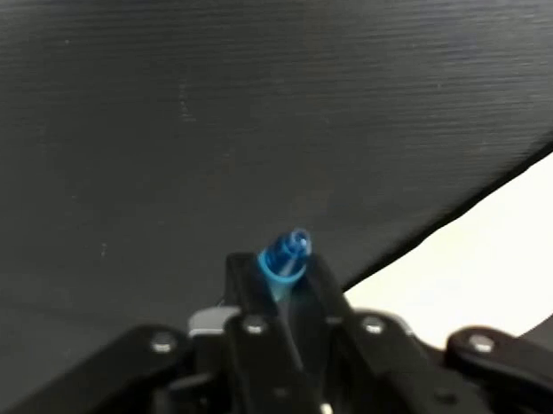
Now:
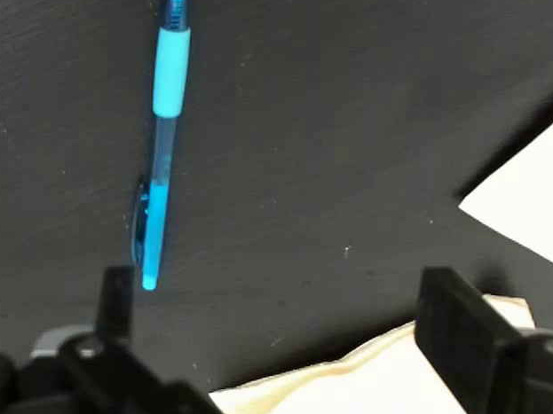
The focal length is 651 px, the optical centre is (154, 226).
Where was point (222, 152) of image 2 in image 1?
[191, 214]
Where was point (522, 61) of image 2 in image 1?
[395, 206]
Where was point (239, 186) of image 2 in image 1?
[194, 243]
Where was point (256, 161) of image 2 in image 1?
[212, 227]
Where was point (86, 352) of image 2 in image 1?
on the gripper
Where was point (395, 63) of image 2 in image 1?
[320, 184]
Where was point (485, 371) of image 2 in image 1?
on the gripper
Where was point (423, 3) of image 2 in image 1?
[347, 150]
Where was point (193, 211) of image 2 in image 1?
[155, 254]
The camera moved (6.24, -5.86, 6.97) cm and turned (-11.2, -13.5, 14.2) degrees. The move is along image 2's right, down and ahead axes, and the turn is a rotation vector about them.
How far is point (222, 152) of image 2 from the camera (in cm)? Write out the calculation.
Match in image 1: (191, 214)
Lens distortion: small
Without the rotation = (191, 214) rotated by (11.2, 13.5, -14.2) degrees = (331, 53)
Parallax in x = 331 - 222 = 109 px
Pixels from centre = 331 - 154 = 177 px
Depth = (focal length × move right - pixels from centre × move ahead) / parallax = (651 × 6.24 - 177 × 6.97) / 109 = (4062.24 - 1233.69) / 109 = 2828.55 / 109 = 26.0 cm
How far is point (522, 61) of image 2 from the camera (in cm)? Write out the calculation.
Match in image 1: (395, 206)
Lens distortion: small
Without the rotation = (395, 206) rotated by (11.2, 13.5, -14.2) degrees = (570, -25)
Parallax in y = -25 - 61 = -86 px
Pixels from centre = -25 - 226 = -251 px
Depth = (focal length × move down - pixels from centre × move ahead) / parallax = (651 × (-5.86) - (-251) × 6.97) / (-86) = (-3814.86 - (-1749.47)) / (-86) = -2065.39 / (-86) = 24.0 cm
